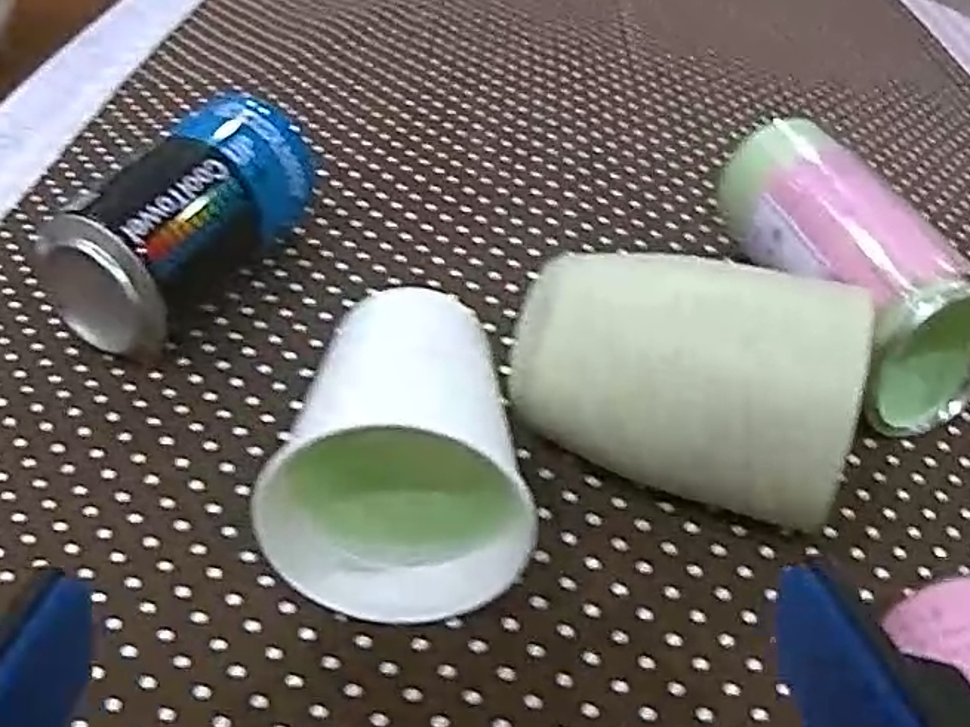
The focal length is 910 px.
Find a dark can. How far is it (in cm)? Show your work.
Location: (184, 230)
Edge pixels: (129, 161), (225, 282)
Apparent span = sqrt((225 - 129)^2 + (282 - 161)^2) = 154 px
True span ≈ 6.0 cm
Distance = focal length * true span / apparent span = 910 * 6.0 / 154 = 35.5 cm
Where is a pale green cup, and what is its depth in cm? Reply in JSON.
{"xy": [696, 385], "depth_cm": 25.4}
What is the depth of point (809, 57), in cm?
60.2
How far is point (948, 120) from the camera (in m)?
0.529
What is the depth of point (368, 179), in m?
0.451
